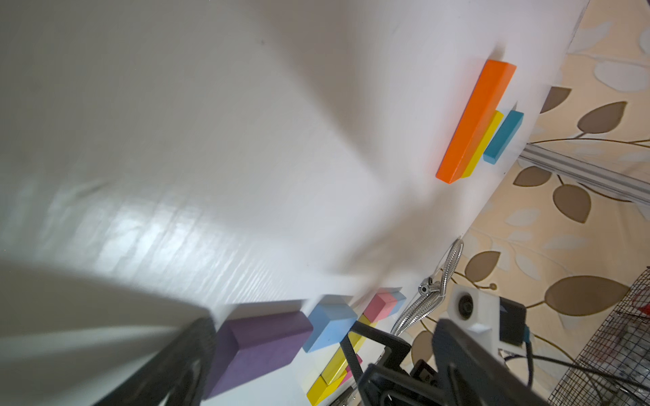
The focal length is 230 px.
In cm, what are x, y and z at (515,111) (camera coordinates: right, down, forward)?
(24.2, -10.8, 28.6)

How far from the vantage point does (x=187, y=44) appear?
0.161 ft

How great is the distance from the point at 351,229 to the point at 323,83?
0.291ft

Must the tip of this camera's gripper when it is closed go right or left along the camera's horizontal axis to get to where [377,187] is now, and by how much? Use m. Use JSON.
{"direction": "right", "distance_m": 0.033}

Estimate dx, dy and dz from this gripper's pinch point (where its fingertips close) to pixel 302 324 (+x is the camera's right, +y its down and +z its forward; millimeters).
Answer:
(-14, 19, 43)

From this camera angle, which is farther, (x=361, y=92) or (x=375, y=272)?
(x=375, y=272)

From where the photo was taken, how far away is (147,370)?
0.065 m

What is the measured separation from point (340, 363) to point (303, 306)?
0.556ft

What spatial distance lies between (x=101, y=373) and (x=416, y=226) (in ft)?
0.817

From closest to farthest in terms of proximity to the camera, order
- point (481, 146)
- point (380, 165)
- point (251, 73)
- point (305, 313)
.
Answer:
1. point (251, 73)
2. point (380, 165)
3. point (305, 313)
4. point (481, 146)

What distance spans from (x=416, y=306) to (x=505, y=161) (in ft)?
1.163

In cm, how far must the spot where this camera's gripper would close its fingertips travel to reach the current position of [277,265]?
3.5

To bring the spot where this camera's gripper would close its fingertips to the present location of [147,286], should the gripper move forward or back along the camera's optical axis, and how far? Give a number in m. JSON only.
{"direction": "back", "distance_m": 0.025}

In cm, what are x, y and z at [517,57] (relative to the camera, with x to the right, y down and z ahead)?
(17.6, -12.4, 20.6)

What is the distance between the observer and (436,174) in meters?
0.207

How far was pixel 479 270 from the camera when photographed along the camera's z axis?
65.0 centimetres

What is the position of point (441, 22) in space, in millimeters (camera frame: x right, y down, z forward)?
(54, -78, 104)

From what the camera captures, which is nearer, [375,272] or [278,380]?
[278,380]

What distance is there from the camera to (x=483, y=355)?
0.238 ft

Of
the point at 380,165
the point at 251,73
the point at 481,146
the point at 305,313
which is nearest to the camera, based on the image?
the point at 251,73

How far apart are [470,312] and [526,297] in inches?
21.71

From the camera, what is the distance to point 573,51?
0.378 meters

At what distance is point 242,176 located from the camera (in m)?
0.074

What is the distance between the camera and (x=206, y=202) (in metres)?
0.070

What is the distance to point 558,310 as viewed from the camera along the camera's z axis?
1.800ft

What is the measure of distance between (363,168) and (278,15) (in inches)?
2.95

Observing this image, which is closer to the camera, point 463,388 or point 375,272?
point 463,388
